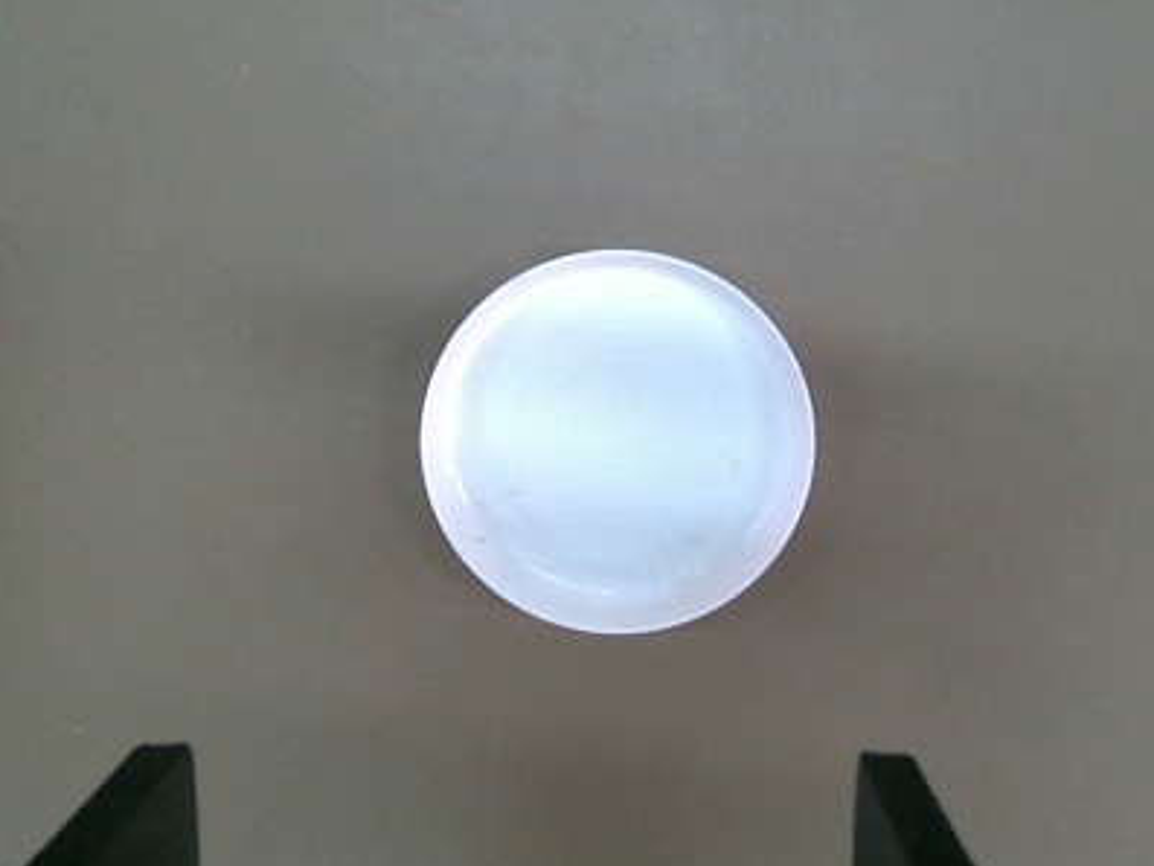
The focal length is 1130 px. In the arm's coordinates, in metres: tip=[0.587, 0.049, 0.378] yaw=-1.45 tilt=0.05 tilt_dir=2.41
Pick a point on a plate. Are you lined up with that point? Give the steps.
Plate: pixel (617, 417)
Spot straight below the gripper: (605, 381)
Error right in the image ≈ 0.006 m
Error up in the image ≈ -0.018 m
Image right, in the arm's axes = (cos(yaw), sin(yaw)) = (cos(-1.45), sin(-1.45)) = (0.121, -0.993)
Image up, in the arm's axes = (-sin(yaw), cos(yaw)) = (0.993, 0.121)
Move = error right * image right + error up * image up = 0.006 * (0.121, -0.993) + (-0.018) * (0.993, 0.121) = (-0.017, -0.008) m
Goal = tip + move = (0.587, 0.049) + (-0.017, -0.008) = (0.570, 0.041) m
Length of the move = sqrt((-0.017)^2 + (-0.008)^2) = 0.019 m
Lined up (within 0.02 m)? 0.019 < 0.02, so yes
